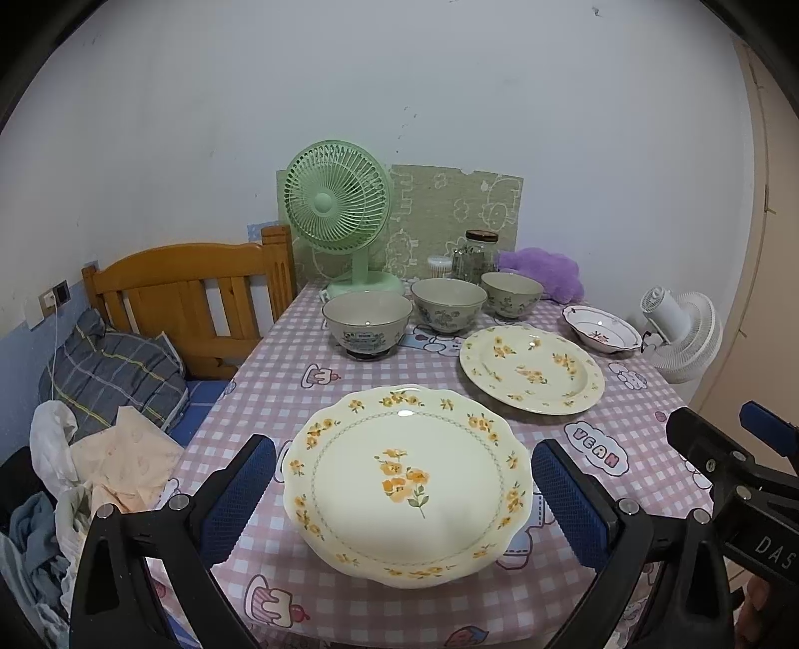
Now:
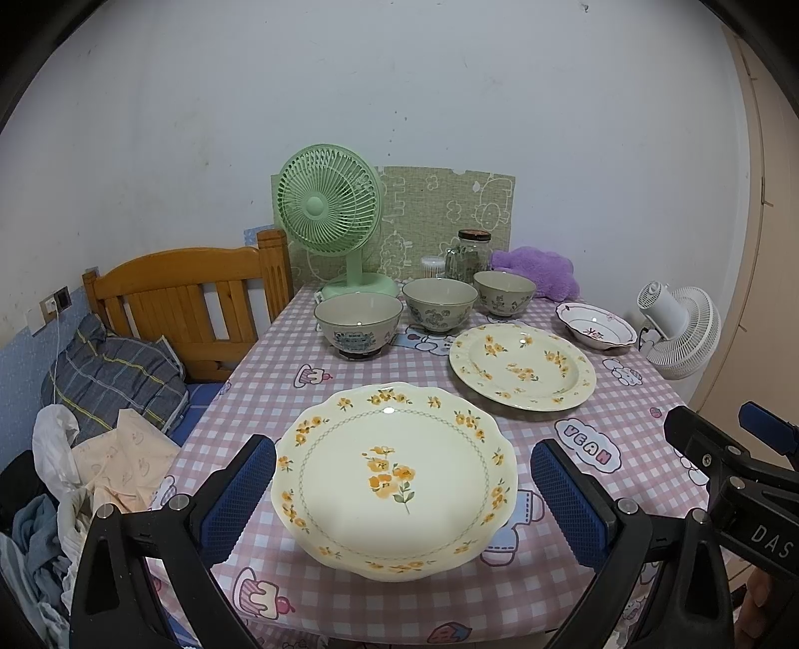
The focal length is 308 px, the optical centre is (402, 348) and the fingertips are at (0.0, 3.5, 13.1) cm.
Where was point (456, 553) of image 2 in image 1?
[475, 557]
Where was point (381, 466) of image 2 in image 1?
[395, 469]
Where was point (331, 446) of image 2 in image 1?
[343, 449]
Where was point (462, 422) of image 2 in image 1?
[475, 425]
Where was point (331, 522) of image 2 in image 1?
[345, 528]
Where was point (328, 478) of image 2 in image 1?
[341, 481]
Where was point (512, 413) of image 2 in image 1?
[522, 415]
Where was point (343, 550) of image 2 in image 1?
[360, 557]
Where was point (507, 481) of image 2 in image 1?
[522, 484]
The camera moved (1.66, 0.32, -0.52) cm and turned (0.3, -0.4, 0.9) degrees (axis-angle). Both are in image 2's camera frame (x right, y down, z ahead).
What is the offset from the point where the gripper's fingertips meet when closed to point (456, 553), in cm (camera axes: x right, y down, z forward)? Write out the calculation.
In image 1: (475, 557)
Lens distortion: too large to triangulate
Estimated depth ~ 18.0 cm
Right of the camera ~ 3.8 cm
Down from the camera ~ 14.4 cm
From the fingertips = (right, down, depth) - fingertips = (3.8, 14.4, 18.0) - (0.0, 3.5, 13.1) = (3.8, 10.9, 4.9) cm
Between the fingers? no
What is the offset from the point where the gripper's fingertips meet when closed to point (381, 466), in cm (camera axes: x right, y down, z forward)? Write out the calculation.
In image 1: (395, 469)
Lens distortion: small
Corrected for the turn = (395, 469) rotated by (-0.3, 0.4, -0.9) degrees = (399, 471)
Disparity in x = 399 - 381 = 18 px
Pixels from centre = 399 - 402 = -3 px
Depth = (focal length * move right - pixels from centre * move ahead) / disparity = (308 * 1.66 - (-3) * (-0.52)) / 18 = (511.28 - 1.56) / 18 = 509.72 / 18 = 28.3 cm
Right of the camera ~ -2.0 cm
Down from the camera ~ 11.4 cm
From the fingertips = (right, down, depth) - fingertips = (-2.0, 11.4, 28.3) - (0.0, 3.5, 13.1) = (-2.0, 7.9, 15.2) cm
Between the fingers? no
